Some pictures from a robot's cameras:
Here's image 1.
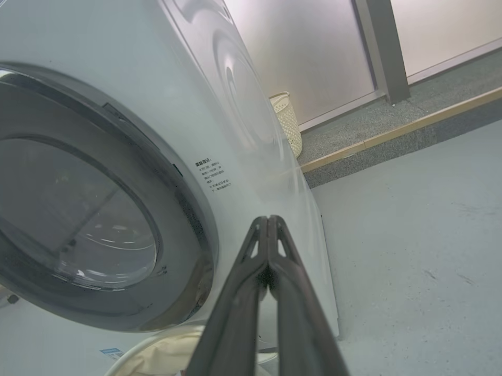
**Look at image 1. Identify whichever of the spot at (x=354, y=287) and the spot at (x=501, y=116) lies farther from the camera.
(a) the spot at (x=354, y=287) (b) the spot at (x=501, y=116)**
(b) the spot at (x=501, y=116)

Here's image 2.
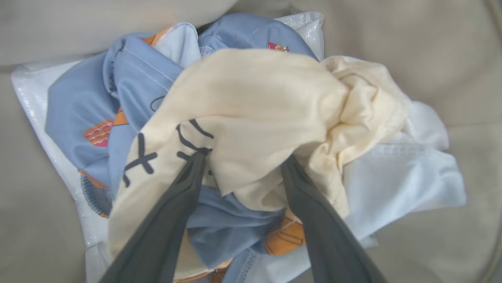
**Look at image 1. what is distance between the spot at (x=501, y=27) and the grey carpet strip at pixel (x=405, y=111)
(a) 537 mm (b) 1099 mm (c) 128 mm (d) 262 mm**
(a) 537 mm

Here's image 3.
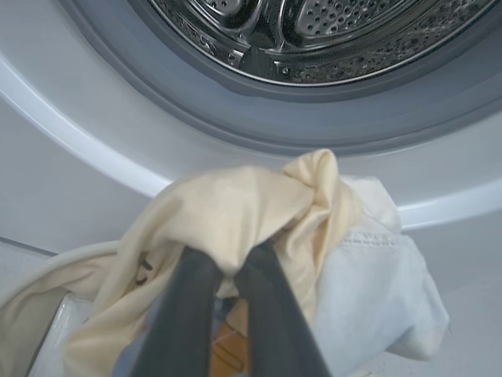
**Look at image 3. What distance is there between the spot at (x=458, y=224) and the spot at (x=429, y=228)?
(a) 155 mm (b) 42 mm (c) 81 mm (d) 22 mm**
(d) 22 mm

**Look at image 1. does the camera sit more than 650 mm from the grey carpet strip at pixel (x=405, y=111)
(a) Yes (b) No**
(a) Yes

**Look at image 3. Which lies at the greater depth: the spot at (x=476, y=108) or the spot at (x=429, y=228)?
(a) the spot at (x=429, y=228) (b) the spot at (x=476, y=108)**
(a) the spot at (x=429, y=228)

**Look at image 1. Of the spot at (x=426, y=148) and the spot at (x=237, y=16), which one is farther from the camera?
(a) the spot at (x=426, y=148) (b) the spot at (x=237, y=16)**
(b) the spot at (x=237, y=16)

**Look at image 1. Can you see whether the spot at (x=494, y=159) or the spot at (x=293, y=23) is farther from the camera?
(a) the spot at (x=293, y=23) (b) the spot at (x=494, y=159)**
(a) the spot at (x=293, y=23)

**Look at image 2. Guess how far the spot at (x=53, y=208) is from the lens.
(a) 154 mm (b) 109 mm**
(a) 154 mm

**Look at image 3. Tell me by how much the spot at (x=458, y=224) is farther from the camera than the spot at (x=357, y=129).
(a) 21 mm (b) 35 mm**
(b) 35 mm

